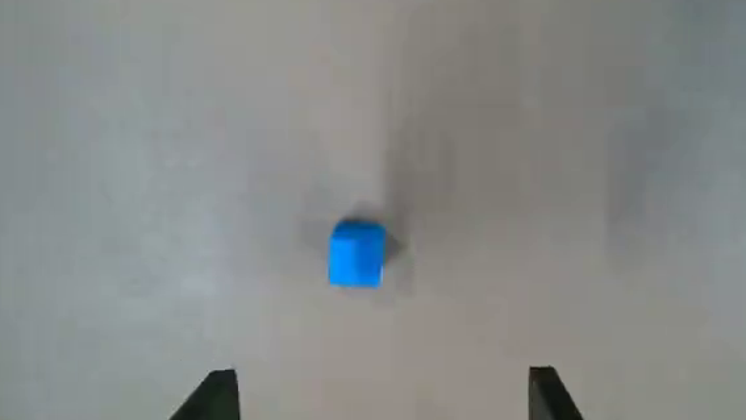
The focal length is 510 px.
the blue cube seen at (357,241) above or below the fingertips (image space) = above
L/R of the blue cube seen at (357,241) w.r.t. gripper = left
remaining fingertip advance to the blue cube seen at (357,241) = 1.6 in
